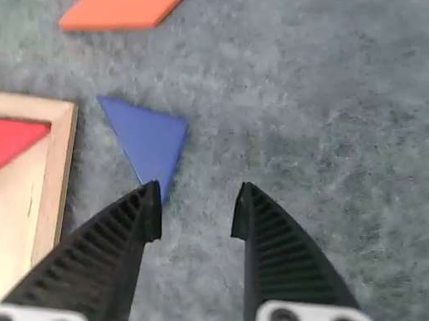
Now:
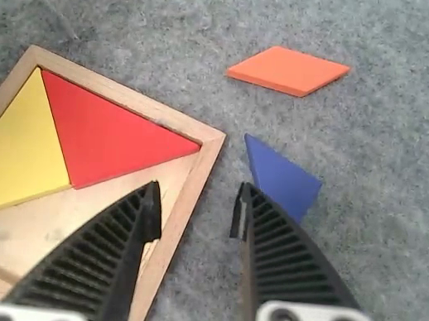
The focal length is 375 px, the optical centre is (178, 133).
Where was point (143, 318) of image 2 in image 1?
hidden
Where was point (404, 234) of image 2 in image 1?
[292, 144]
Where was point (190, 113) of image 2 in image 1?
[34, 89]
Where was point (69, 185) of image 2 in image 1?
out of view
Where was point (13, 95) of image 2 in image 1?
out of view
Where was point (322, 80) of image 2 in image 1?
[170, 0]
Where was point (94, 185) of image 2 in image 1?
out of view
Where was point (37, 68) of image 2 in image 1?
out of view
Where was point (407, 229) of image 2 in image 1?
[294, 138]
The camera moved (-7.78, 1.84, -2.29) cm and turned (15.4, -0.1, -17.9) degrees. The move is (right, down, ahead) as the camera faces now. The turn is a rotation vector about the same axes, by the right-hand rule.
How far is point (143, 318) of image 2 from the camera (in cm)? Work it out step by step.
Same point in image 1: hidden, so can't triangulate
Depth ≈ 18.0 cm
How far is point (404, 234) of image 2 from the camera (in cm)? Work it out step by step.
Same point in image 1: (292, 144)
Lens distortion: small
Without the rotation = (292, 144) rotated by (-15.4, 0.1, 17.9) degrees = (274, 284)
Parallax in x = 274 - 404 = -130 px
Pixels from centre = 274 - 178 = 96 px
Depth = (focal length * move right - pixels from centre * move ahead) / parallax = (375 * (-7.78) - 96 * (-2.29)) / (-130) = (-2917.5 - (-219.84)) / (-130) = -2697.66 / (-130) = 20.8 cm
